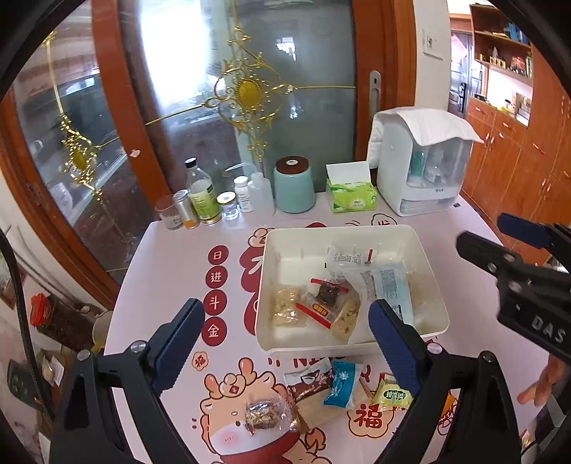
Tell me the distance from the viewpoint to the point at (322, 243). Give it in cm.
45.9 centimetres
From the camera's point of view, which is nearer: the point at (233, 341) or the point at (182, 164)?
the point at (233, 341)
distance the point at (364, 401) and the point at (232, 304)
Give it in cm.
31.3 centimetres
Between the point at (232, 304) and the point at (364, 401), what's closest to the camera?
the point at (364, 401)
